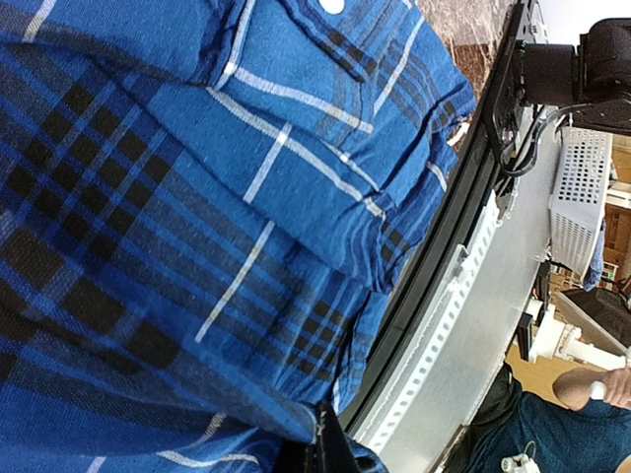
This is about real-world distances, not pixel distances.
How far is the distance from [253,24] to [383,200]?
0.280 ft

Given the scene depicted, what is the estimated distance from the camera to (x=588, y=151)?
45.6cm

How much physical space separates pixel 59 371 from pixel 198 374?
4.4cm

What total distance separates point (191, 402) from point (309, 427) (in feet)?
0.13

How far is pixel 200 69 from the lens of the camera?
0.08 meters

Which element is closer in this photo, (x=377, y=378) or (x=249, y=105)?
(x=249, y=105)

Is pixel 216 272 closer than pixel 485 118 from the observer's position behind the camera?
Yes

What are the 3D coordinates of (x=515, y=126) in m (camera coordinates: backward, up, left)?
(-0.268, 0.106, -0.198)

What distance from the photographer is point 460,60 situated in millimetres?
197

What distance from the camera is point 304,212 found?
0.384ft

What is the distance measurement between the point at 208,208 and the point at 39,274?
0.175ft

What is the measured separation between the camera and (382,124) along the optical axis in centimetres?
12.8

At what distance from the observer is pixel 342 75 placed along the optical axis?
10.7 cm

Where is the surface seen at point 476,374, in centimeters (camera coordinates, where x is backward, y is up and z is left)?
(-42.2, -19.9, -24.7)

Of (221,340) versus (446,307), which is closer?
(221,340)

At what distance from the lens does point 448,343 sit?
0.29 m

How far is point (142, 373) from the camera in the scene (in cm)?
8.7

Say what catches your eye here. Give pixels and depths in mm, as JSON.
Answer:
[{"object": "blue plaid shirt", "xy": [197, 217], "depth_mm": 99}]
